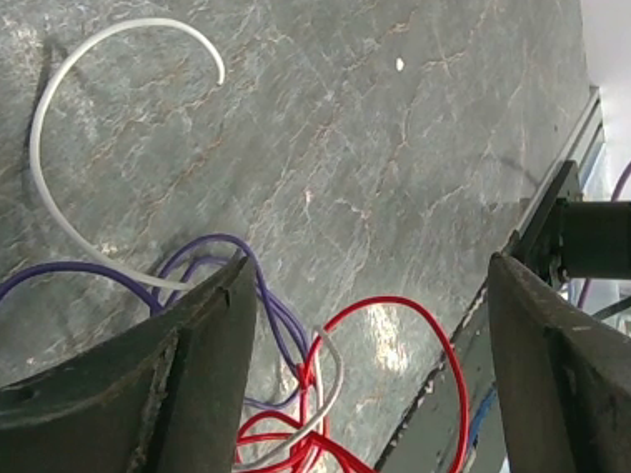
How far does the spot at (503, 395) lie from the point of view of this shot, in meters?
0.13 m.
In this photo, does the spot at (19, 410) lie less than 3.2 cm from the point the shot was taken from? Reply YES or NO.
NO.
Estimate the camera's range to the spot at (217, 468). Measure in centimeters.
12 cm.
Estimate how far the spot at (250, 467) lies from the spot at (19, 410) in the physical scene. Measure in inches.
6 in.
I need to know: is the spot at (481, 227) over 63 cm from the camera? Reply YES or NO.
NO.
